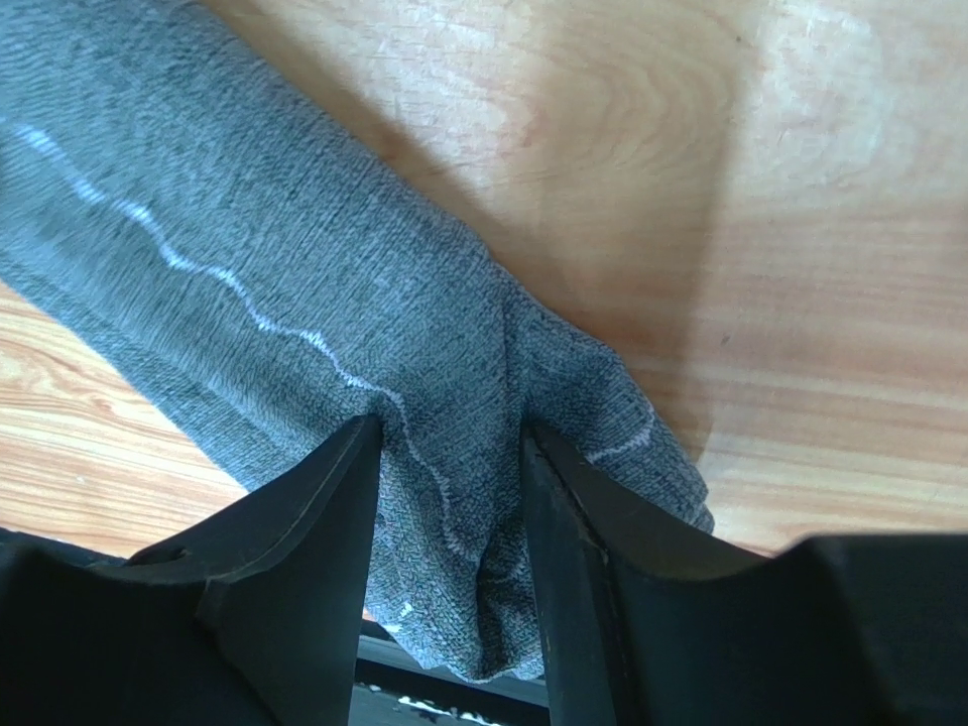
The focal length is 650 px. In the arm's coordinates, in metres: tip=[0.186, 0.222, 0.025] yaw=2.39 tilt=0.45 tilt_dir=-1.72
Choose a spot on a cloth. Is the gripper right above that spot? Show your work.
Cloth: pixel (190, 218)
Spot straight below the gripper: (449, 435)
Error right in the picture ~ -0.057 m
Error up in the picture ~ 0.048 m
Picture right, in the arm's axes = (cos(yaw), sin(yaw)) = (cos(2.39), sin(2.39)) = (-0.731, 0.683)
Picture up, in the arm's axes = (-sin(yaw), cos(yaw)) = (-0.683, -0.731)
Move = error right * picture right + error up * picture up = -0.057 * (-0.731, 0.683) + 0.048 * (-0.683, -0.731) = (0.009, -0.074) m
New position = tip + move = (0.186, 0.222) + (0.009, -0.074) = (0.195, 0.148) m
Length of the move = sqrt(0.009**2 + (-0.074)**2) = 0.075 m
Lined up (within 0.02 m)? 0.075 >= 0.02, so no
